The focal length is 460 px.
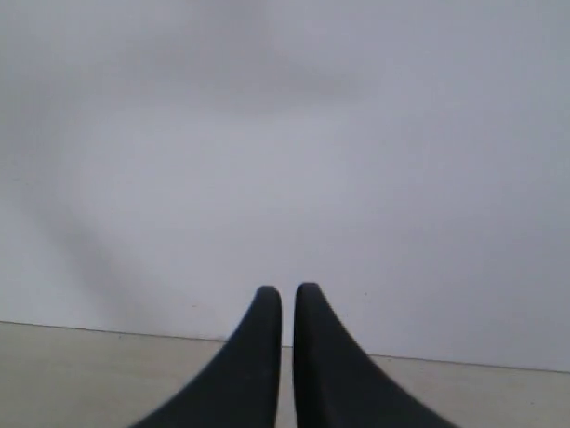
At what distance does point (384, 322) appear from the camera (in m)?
0.497

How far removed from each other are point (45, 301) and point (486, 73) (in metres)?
0.659

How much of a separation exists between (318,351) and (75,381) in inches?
25.52

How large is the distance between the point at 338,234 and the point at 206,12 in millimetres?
223

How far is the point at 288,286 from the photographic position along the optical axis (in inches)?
19.93

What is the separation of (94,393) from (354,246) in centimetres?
40.9

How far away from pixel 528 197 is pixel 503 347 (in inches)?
7.56

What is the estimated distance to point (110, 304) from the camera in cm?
64.2

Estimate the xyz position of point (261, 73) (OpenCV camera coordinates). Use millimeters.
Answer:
(-17, -106, 341)

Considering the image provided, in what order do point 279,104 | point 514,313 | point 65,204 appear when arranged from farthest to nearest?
point 65,204 > point 514,313 > point 279,104

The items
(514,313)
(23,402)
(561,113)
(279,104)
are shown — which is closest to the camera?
(561,113)

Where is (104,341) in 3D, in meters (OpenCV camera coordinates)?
(-0.261, 0.184, 0.680)

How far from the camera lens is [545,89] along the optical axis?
0.287 metres

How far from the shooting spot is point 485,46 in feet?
0.920

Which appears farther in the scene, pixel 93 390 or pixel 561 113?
pixel 93 390

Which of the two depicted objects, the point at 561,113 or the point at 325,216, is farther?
the point at 325,216

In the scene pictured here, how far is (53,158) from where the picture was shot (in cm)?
47.6

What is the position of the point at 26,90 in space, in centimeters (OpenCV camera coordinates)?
(-23.8, -11.4, 42.3)

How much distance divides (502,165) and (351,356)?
29.4 cm

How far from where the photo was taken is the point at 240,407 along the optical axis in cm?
6.9

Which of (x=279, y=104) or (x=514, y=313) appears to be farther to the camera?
(x=514, y=313)

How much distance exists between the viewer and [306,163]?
38.6 centimetres

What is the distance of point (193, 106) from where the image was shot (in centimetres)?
38.0
